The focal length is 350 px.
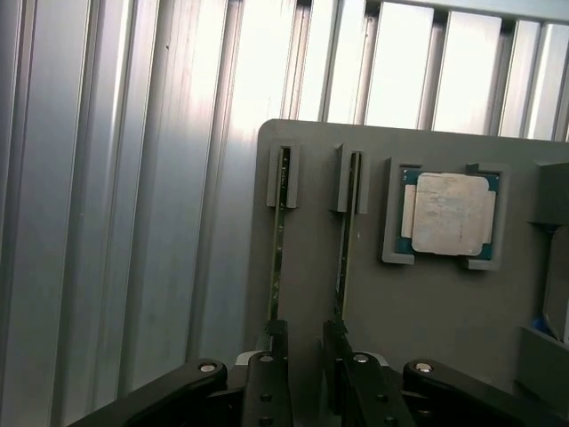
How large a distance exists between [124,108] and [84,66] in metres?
0.034

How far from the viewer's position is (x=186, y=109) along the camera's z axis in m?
0.204

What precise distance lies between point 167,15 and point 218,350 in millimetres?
200

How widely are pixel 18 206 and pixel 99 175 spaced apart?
0.172 feet

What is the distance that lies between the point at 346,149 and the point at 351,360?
0.109 meters

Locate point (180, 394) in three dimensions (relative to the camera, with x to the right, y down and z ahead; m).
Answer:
(-0.024, 0.042, 0.083)

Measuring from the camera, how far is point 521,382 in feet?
0.654

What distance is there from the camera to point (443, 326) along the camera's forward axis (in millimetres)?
201

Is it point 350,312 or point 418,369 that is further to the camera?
point 350,312

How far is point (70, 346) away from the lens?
0.210 m

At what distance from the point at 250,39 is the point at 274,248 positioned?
12.2cm

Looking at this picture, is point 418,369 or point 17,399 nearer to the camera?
point 418,369

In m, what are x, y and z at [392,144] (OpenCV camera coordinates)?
(0.061, -0.041, 0.197)

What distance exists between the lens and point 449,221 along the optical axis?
18.6 centimetres

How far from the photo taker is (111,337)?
0.210 metres

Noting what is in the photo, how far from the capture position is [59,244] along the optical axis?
20.7 centimetres

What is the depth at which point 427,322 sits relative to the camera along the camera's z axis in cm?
20.1

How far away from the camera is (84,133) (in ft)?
0.672

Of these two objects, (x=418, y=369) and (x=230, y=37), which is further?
(x=230, y=37)

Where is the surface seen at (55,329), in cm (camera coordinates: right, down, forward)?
(-13.8, 6.8, 20.9)

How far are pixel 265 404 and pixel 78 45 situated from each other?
222 millimetres
